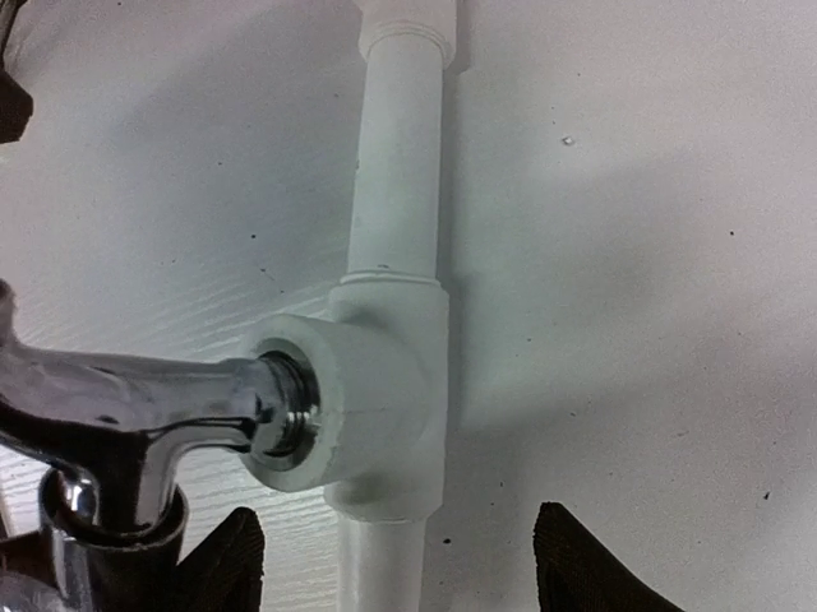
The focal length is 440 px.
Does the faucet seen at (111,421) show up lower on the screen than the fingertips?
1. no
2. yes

1

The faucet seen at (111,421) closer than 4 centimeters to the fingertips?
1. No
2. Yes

1

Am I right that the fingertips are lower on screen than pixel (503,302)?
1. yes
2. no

1

